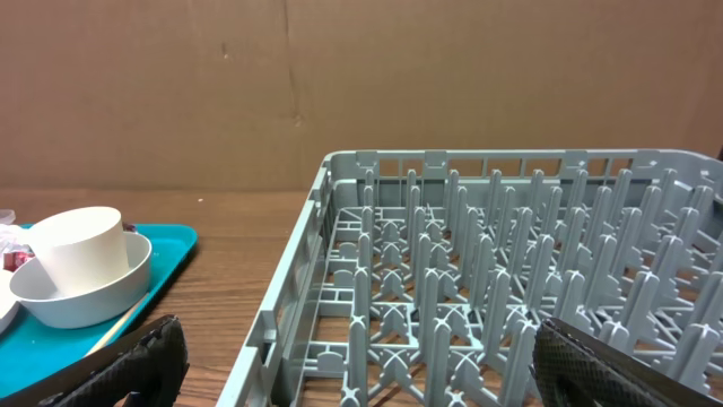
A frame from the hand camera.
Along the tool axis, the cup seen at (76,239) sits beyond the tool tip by 21.4 cm.
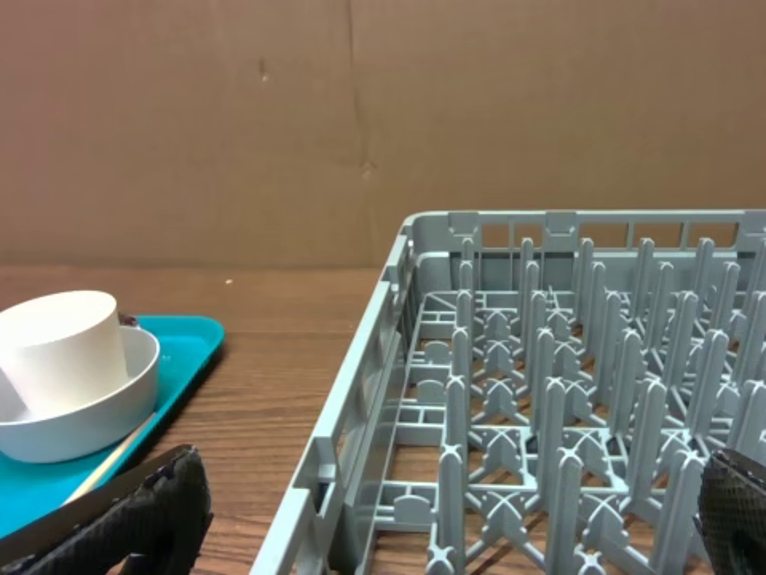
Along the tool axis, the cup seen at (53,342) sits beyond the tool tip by 20.8 cm.
